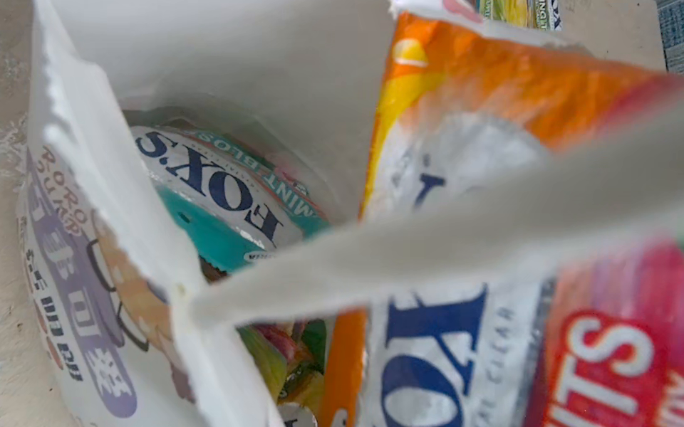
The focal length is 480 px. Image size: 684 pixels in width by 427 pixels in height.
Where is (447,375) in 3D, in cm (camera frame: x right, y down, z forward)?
(2.1, 3.2, 10.9)

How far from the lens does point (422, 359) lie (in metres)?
0.111

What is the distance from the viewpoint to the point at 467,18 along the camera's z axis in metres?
0.111

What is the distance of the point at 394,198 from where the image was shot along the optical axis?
11.1cm

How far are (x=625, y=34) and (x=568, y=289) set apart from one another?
31.26 inches

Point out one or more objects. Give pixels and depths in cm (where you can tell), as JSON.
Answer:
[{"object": "teal packet", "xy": [234, 210]}, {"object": "multicolour fruit snack packet", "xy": [568, 409], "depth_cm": 10.4}]

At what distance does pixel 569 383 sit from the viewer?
10.4 centimetres

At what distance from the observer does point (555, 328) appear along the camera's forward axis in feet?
0.339

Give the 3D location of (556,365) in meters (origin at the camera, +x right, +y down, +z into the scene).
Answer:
(0.041, 0.028, 0.104)

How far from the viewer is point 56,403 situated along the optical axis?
0.880ft

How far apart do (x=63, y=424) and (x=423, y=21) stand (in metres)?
0.294

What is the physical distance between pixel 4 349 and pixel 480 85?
29.0 cm

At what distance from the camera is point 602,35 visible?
0.721m

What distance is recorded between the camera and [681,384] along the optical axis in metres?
0.100

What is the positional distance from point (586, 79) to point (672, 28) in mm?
910
